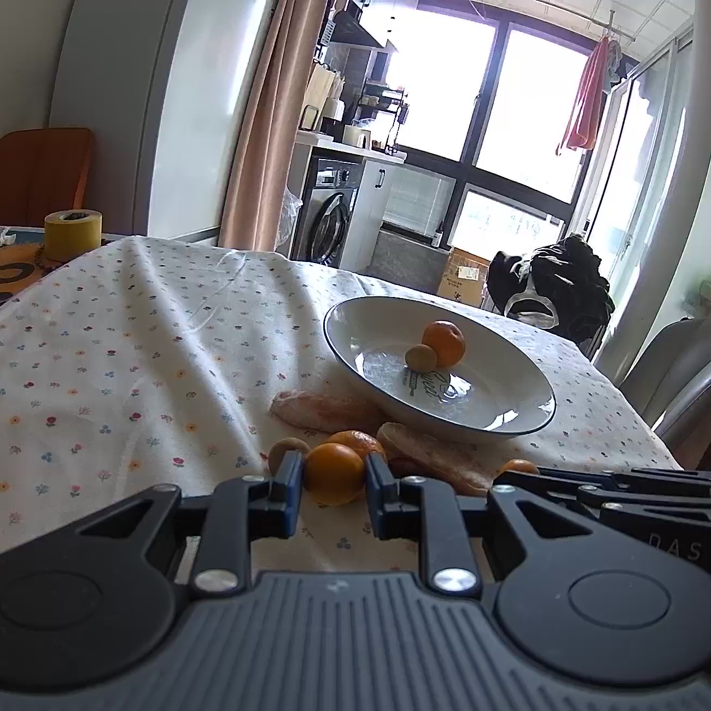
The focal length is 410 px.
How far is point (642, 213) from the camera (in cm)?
117.3
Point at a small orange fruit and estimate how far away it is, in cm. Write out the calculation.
Location: (442, 337)
Opposite edges: (432, 322), (457, 362)
Span in pixels = sqrt((457 - 432)^2 + (362 - 322)^2) = 47 px
Real span: about 4.4 cm
Depth = focal length * real span / span in pixels = 410 * 4.4 / 47 = 38.4 cm
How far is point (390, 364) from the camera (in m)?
0.356
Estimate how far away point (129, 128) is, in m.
0.792
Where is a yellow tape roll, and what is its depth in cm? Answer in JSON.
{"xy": [71, 231], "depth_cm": 39.7}
